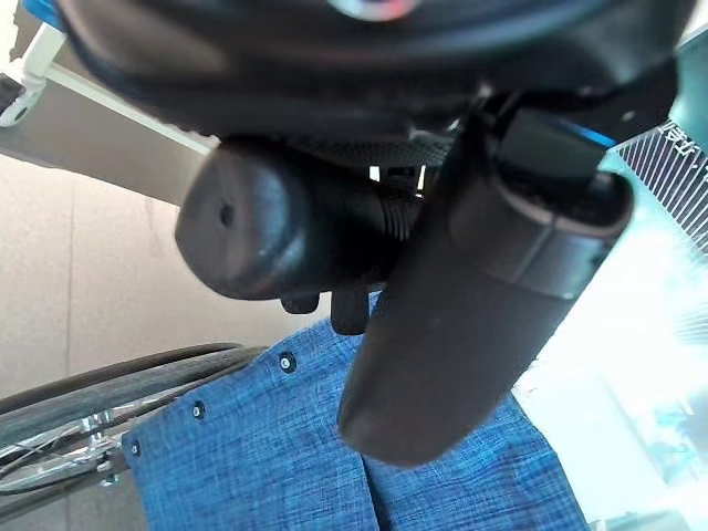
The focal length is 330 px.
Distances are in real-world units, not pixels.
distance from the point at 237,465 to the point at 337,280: 11 in.
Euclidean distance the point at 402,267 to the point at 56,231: 32 in.
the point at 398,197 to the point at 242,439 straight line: 10 in.
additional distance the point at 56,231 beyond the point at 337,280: 21 in.
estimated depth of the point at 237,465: 11 in.
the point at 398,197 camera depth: 3 in.
